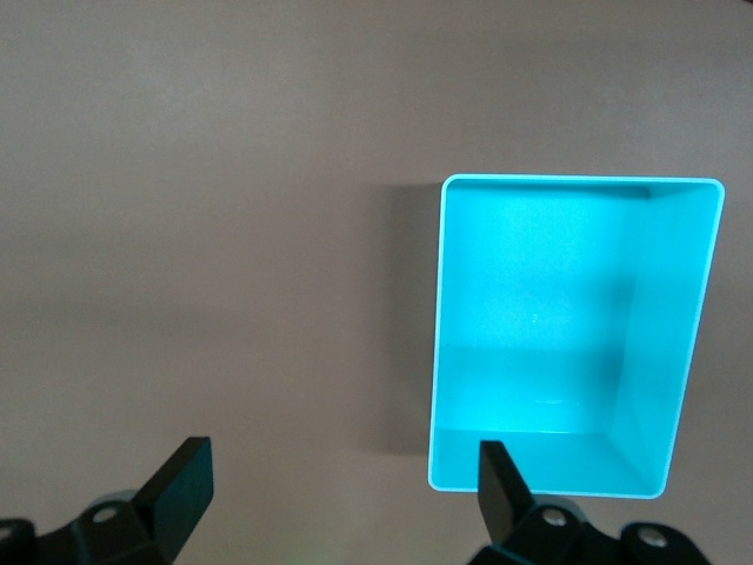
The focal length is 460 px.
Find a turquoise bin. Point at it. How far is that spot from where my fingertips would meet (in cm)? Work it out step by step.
Where the fingertips would meet: pixel (349, 450), depth ≈ 16.4 cm
Turquoise bin: pixel (571, 285), depth ≈ 50.6 cm
Ahead = object depth − fingertip depth = 50.6 − 16.4 = 34.2 cm
Right of the fingertips ≈ 22.5 cm
Down from the fingertips ≈ -5.9 cm
Straight-line distance = √(ahead² + right² + down²) = √(34.2² + 22.5² + (-5.9)²) = 41.4 cm
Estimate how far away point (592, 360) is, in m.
0.523
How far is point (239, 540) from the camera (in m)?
0.622
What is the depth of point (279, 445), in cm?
58.3
